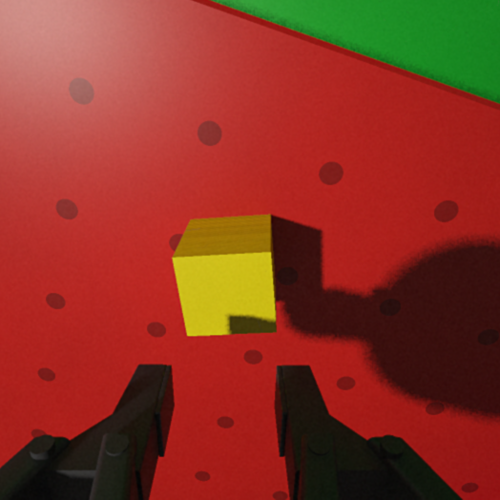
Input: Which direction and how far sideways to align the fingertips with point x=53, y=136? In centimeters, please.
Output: left: 6.6 cm
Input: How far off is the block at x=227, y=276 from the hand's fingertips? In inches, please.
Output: 1.4 in
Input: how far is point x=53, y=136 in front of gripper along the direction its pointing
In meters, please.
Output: 0.066 m
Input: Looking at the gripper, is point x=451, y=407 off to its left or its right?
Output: right
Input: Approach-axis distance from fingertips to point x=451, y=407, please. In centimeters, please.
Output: 6.1 cm
